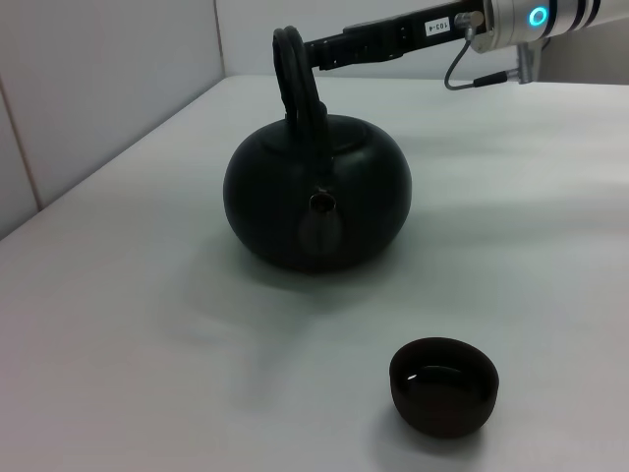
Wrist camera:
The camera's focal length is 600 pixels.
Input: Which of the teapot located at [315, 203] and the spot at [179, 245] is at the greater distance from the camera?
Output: The spot at [179, 245].
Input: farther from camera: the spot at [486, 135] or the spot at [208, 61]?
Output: The spot at [208, 61].
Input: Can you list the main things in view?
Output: Dark teapot, small dark cup, robot arm with gripper, white tabletop, pale wall panels
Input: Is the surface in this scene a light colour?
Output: Yes, the surface is white or pale grey.
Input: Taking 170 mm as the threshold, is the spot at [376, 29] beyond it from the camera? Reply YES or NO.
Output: YES.
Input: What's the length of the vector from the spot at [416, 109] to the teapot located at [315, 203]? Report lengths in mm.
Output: 371 mm.
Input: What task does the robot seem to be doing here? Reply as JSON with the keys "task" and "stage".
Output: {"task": "handling a teapot, possibly to pour into a cup", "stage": "gripper at the teapot's handle"}
